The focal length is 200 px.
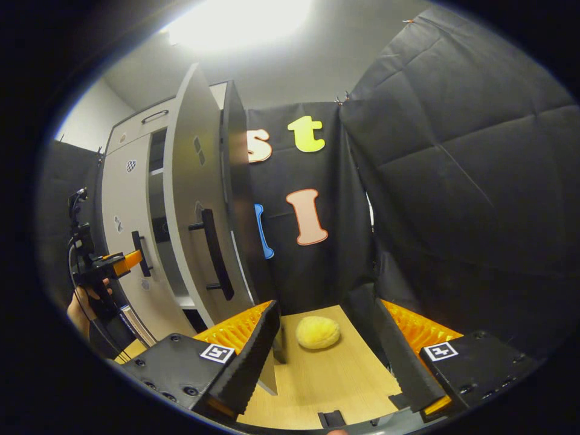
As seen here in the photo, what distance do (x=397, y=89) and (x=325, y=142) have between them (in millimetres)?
672

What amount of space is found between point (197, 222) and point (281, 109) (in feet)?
4.061

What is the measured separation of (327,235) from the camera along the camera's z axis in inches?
43.52

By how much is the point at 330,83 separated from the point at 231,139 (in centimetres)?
122.6

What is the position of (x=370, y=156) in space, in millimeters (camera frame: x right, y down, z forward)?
(376, -340, 839)

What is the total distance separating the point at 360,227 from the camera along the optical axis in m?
1.069

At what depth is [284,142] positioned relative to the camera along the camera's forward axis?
1.145m

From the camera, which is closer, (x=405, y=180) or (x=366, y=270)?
(x=405, y=180)

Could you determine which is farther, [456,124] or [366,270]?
[366,270]

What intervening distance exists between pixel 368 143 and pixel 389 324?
3.075ft

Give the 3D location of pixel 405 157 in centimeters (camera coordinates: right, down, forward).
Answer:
(40.1, -25.2, 57.5)

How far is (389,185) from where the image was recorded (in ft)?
2.367

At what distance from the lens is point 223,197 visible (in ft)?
1.598

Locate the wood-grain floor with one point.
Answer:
(336, 380)

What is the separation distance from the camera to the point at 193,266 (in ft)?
0.786

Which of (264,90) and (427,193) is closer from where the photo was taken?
(427,193)

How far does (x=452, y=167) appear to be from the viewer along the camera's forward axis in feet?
1.212

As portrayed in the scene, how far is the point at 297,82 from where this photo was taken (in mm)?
1179
